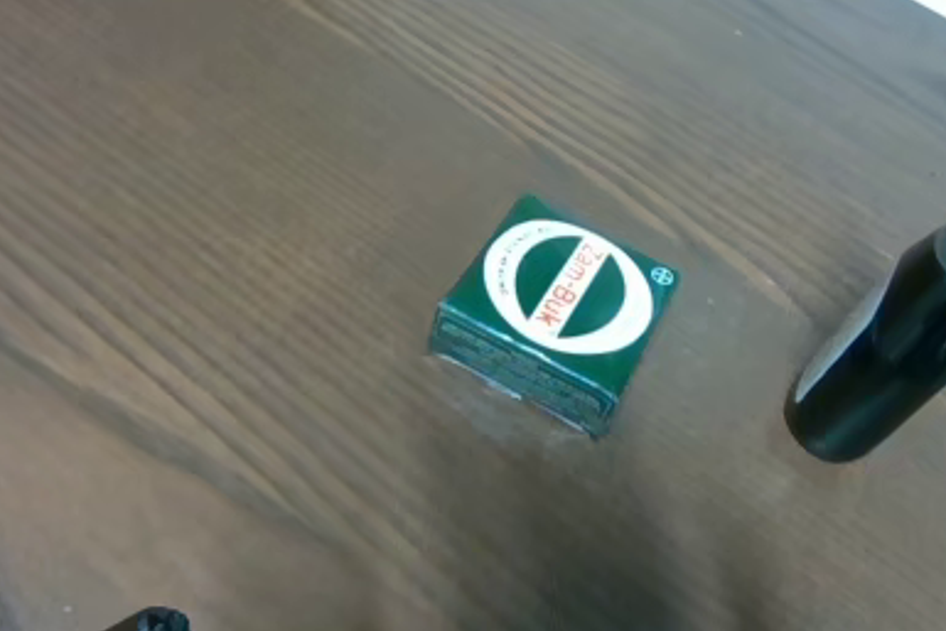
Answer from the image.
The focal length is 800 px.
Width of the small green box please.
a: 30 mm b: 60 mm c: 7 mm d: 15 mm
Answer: b
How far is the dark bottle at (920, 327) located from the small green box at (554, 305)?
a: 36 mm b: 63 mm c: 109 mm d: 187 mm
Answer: c
